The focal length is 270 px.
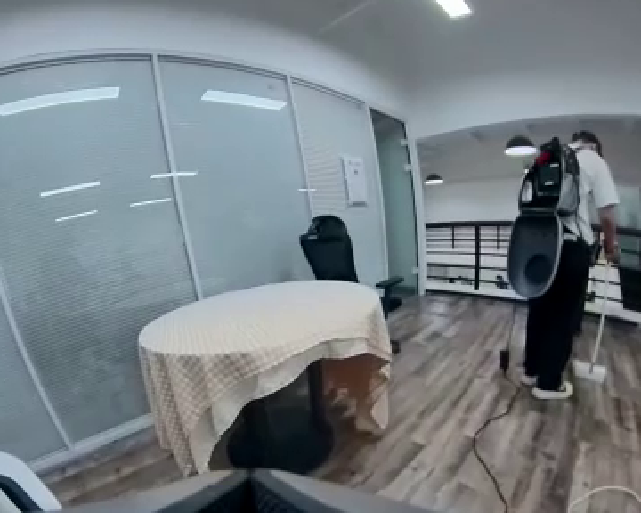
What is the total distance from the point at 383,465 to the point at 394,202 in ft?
10.025

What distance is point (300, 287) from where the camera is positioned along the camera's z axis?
136.9 centimetres

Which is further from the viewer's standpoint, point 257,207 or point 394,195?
point 394,195

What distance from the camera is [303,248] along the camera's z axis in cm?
205.9

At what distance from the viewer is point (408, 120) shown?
12.272ft

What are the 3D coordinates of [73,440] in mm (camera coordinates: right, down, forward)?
(-1430, 1009, 888)

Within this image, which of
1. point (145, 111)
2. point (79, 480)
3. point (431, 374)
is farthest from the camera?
point (431, 374)

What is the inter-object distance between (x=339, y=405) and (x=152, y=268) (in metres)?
1.410

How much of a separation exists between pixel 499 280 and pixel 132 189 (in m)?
4.184

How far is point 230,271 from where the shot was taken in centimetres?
178.3

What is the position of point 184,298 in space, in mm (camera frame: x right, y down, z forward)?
(-845, 233, 1527)

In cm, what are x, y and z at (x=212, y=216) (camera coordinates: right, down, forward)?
(-68.6, -28.7, 170.4)

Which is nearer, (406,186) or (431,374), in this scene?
(431,374)

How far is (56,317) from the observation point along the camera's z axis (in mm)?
966

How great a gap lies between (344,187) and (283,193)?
2.499ft

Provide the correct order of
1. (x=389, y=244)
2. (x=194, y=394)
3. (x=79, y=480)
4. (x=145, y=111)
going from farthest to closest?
(x=389, y=244) > (x=145, y=111) > (x=79, y=480) > (x=194, y=394)

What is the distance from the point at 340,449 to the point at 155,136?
80.49 inches

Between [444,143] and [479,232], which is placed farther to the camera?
[444,143]

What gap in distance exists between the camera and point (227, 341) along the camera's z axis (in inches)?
27.08

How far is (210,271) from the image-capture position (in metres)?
1.674

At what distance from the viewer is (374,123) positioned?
10.751 feet

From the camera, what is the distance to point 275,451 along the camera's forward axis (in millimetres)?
1041

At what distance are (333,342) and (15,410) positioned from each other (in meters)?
1.731
